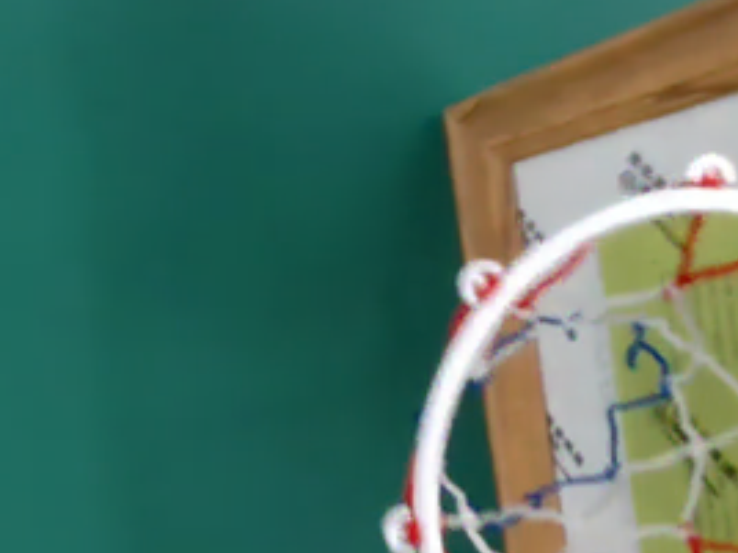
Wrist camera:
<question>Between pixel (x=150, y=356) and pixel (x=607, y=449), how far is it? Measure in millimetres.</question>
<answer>Around 192 millimetres, point to point.</answer>
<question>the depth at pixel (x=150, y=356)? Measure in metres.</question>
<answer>Looks like 0.523 metres.</answer>
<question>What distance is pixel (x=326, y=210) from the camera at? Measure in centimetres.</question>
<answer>Looks like 53.5 centimetres.</answer>
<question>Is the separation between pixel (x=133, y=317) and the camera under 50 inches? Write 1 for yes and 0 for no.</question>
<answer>1</answer>
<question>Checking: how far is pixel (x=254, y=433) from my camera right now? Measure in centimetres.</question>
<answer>I'd say 52.7 centimetres.</answer>
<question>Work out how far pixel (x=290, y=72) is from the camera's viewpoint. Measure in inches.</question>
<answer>Its depth is about 21.1 inches.</answer>
